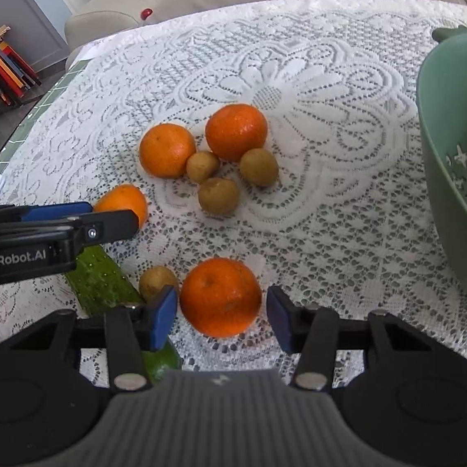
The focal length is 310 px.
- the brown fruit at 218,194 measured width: 28 mm
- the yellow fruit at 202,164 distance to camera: 224 mm
